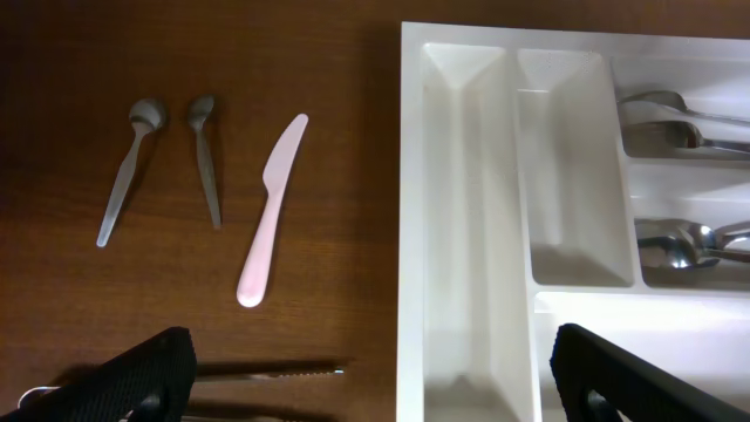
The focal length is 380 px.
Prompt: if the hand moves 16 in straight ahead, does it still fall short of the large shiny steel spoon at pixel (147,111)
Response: No.

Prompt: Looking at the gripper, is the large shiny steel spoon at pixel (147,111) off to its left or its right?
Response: Left.

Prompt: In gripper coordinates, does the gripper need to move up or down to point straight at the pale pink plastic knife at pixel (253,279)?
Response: Down.

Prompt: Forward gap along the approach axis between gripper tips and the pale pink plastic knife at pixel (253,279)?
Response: 17.8 cm.

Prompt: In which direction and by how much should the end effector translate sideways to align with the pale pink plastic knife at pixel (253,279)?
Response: Left by 9.7 cm.

